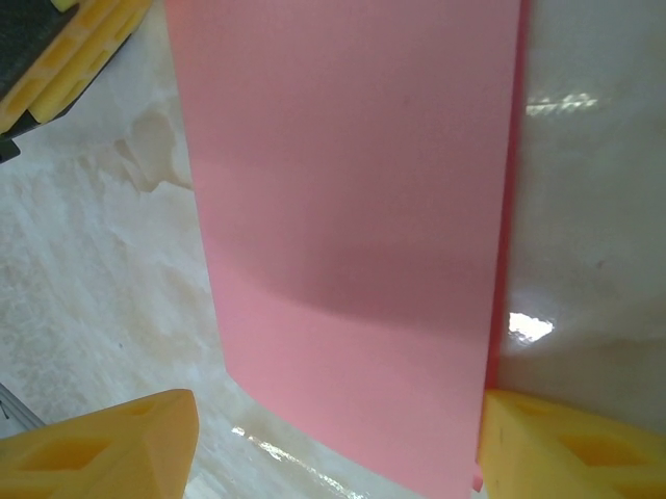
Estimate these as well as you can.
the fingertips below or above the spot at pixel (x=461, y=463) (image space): above
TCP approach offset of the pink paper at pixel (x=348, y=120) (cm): 2.4
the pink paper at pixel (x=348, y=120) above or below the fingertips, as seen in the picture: above
